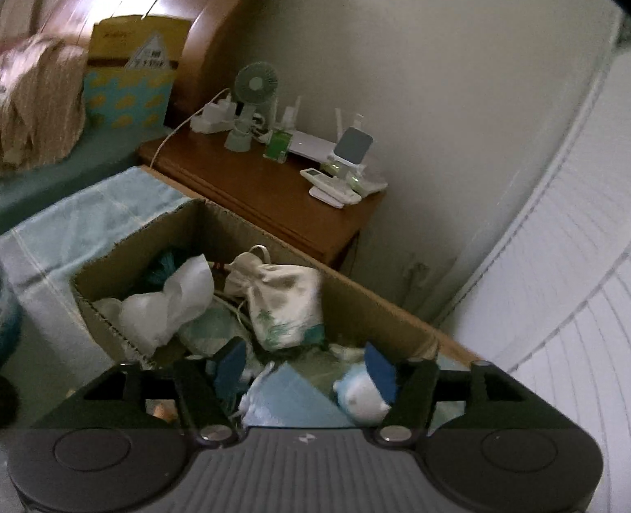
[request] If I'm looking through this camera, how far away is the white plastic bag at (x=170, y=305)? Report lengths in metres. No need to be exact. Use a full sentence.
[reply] The distance between the lens and the white plastic bag at (x=170, y=305) is 0.18 m.
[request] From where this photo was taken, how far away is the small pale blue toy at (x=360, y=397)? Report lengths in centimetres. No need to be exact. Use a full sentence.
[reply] The small pale blue toy at (x=360, y=397) sits 18 cm from the camera.
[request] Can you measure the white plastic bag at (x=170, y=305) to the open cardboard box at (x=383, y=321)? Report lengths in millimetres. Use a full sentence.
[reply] The straight-line distance between the white plastic bag at (x=170, y=305) and the open cardboard box at (x=383, y=321) is 152 mm.
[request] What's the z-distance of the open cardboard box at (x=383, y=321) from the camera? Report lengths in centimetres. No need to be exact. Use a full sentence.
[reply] Seen from the camera, the open cardboard box at (x=383, y=321) lies at a depth of 22 cm.
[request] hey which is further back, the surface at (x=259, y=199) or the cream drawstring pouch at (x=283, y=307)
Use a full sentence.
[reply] Of the pair the surface at (x=259, y=199) and the cream drawstring pouch at (x=283, y=307), the one farther out is the surface at (x=259, y=199).
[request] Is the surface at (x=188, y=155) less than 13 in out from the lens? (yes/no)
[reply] no
